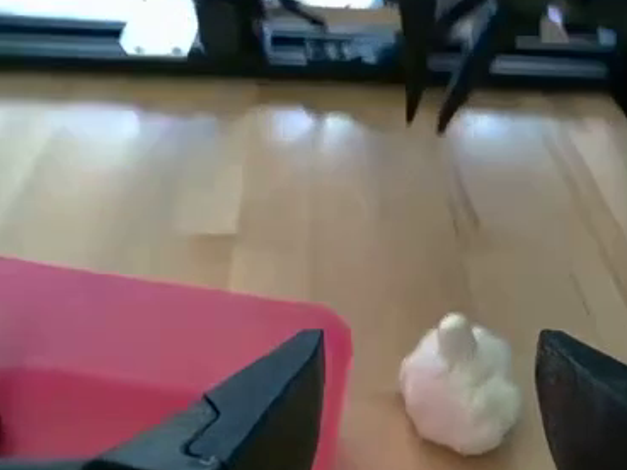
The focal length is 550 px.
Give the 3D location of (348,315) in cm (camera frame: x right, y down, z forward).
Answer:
(2.0, 4.5, 30.3)

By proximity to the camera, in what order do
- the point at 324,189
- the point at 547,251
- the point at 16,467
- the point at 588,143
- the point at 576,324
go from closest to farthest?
the point at 16,467 → the point at 576,324 → the point at 547,251 → the point at 324,189 → the point at 588,143

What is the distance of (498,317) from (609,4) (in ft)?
0.556

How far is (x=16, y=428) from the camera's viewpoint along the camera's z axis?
0.850 feet

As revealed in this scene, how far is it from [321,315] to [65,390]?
135mm

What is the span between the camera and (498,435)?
0.232m

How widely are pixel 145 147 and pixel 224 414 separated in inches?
14.63

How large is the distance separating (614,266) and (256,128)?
0.903 ft

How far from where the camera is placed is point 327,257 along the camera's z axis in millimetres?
335

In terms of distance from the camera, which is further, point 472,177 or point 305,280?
point 472,177

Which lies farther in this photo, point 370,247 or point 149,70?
point 149,70

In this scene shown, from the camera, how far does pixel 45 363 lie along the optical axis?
10.95 inches

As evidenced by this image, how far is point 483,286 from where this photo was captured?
0.318 meters

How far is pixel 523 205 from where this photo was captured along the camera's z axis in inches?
14.62

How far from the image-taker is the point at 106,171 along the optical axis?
39.5 cm

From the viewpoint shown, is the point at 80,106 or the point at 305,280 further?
the point at 80,106

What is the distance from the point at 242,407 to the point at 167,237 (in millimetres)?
289

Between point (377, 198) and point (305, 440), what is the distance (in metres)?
0.300

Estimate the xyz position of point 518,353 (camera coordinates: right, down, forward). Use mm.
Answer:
(110, 64, 283)

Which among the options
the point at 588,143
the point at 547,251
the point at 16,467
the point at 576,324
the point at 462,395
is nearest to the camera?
the point at 16,467

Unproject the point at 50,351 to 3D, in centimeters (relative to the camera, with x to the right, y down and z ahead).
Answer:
(-12.2, 5.5, 27.4)

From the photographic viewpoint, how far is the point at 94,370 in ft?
0.903

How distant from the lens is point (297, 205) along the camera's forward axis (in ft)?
1.216
